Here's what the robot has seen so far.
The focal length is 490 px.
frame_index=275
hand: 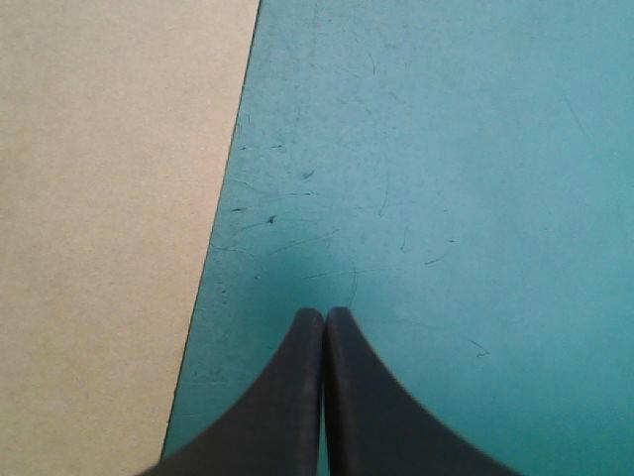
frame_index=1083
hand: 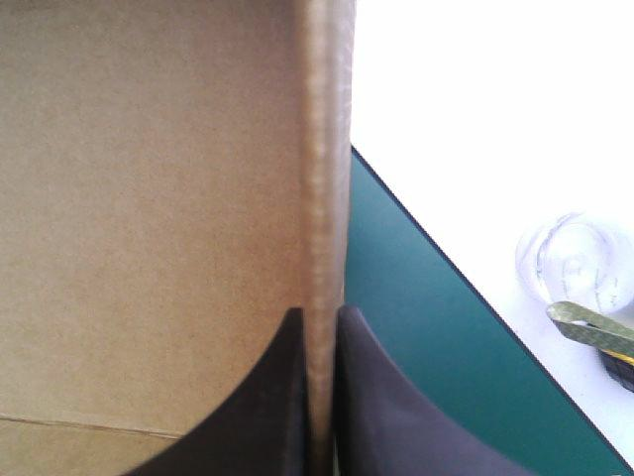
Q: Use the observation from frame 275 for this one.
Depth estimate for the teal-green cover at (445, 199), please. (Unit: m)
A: 0.280
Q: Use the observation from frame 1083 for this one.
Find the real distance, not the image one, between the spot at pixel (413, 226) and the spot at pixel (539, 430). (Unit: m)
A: 0.127
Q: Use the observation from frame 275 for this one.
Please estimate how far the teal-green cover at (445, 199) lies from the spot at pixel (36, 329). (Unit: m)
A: 0.232
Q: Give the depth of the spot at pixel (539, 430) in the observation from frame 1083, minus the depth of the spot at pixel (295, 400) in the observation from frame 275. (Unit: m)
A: 0.182
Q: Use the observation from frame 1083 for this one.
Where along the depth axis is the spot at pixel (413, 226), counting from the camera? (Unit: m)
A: 0.255
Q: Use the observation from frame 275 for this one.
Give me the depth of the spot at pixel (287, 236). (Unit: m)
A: 0.272
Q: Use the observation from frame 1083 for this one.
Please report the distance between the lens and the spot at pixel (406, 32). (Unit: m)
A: 0.254
